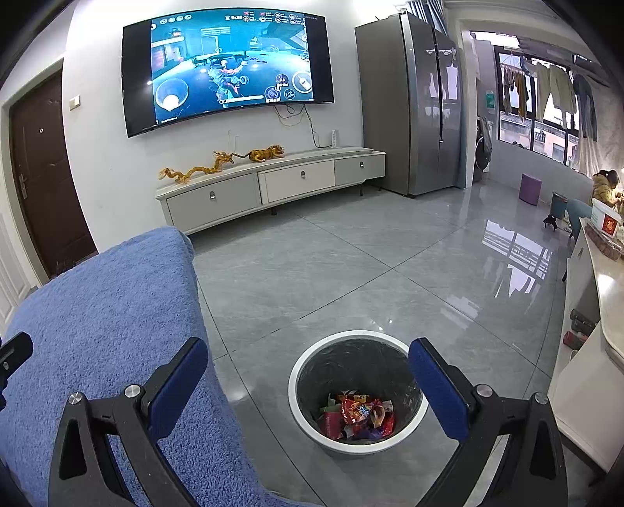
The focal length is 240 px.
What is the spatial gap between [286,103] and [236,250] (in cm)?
113.8

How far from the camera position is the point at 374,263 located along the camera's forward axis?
1.137m

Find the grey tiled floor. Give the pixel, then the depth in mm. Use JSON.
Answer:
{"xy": [351, 273], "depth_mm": 1082}

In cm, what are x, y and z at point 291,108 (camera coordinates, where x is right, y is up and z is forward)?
(-12.6, 124.9, 153.3)

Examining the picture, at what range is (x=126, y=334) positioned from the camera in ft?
0.723

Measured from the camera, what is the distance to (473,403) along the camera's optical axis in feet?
0.181

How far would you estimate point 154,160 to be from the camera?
1198 mm

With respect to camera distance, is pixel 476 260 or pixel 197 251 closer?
pixel 476 260

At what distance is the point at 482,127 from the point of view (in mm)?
1997

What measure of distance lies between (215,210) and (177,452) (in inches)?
55.60

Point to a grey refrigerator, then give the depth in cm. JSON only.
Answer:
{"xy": [410, 105], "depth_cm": 144.5}

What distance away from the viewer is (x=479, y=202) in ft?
6.178

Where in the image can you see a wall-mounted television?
[228, 66]

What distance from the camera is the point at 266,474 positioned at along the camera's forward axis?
42.4 centimetres

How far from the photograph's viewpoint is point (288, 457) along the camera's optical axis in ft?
1.526

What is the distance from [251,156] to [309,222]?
61.3cm

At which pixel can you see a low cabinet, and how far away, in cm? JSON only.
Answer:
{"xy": [273, 185], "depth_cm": 149.8}

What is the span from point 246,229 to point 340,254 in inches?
27.10

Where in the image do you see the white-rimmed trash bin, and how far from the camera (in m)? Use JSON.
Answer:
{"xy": [302, 361], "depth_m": 0.421}

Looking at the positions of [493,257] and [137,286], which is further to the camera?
[493,257]

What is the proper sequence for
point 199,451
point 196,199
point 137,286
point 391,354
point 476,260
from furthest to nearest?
point 196,199, point 476,260, point 391,354, point 137,286, point 199,451

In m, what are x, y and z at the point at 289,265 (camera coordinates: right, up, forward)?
(-0.088, 0.028, 1.167)
